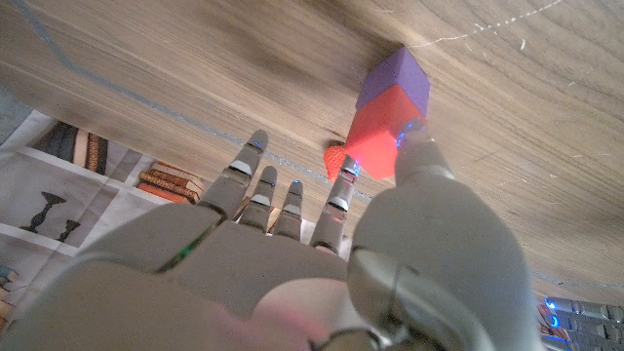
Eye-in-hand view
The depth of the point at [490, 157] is 24.4 cm.
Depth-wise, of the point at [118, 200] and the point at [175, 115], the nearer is the point at [175, 115].
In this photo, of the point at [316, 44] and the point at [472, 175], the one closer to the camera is the point at [316, 44].
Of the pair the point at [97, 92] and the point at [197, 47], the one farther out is the point at [97, 92].
